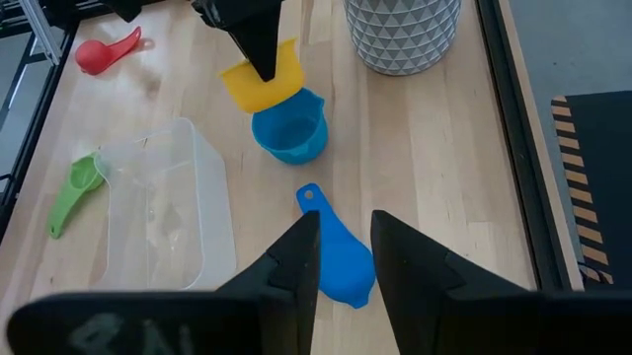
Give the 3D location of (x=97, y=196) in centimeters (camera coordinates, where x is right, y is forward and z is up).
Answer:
(-32.0, 46.4, -3.0)

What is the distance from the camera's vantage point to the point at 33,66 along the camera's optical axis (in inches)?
24.33

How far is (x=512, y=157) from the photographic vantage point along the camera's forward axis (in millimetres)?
336

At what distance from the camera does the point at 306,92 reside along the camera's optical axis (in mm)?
368

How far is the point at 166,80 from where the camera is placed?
0.514 metres

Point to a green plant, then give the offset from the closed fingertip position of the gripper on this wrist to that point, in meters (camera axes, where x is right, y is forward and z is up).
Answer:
(399, 35), offset (0.080, 0.234, 0.171)

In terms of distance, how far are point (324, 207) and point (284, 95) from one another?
0.135 m

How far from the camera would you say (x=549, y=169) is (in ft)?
1.033

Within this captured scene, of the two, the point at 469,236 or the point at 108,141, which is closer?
the point at 469,236

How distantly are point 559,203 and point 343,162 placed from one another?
0.220m

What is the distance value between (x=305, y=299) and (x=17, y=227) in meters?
0.615

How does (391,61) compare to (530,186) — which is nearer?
(530,186)

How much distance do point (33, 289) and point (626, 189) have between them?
1324 millimetres

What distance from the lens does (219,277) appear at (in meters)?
0.333

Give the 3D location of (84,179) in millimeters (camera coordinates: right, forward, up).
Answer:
(-336, 460, -5)

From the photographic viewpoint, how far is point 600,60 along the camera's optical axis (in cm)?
111.7

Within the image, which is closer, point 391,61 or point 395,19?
point 395,19

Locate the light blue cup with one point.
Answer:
(290,125)

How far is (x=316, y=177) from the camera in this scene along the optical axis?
1.269 ft
